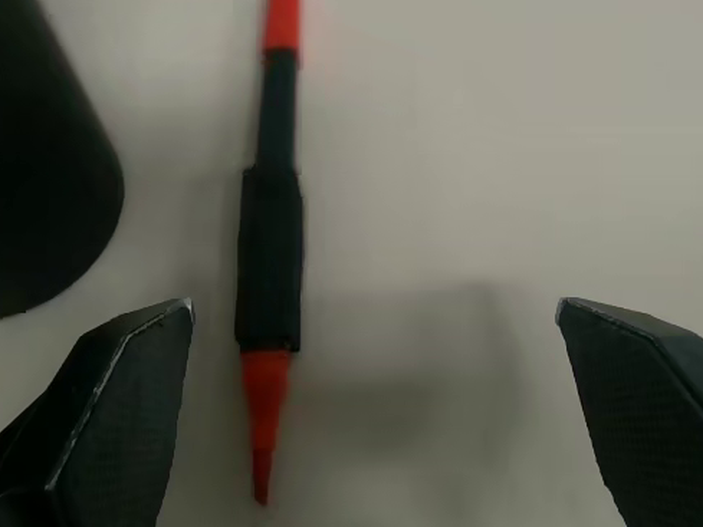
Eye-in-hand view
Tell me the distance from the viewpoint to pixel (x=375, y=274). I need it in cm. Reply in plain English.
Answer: It's 12.9 cm away.
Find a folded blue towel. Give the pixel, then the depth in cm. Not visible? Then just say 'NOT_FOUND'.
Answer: NOT_FOUND
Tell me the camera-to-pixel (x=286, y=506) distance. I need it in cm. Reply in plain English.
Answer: I'd say 10.7 cm.
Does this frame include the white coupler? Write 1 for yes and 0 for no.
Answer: 0
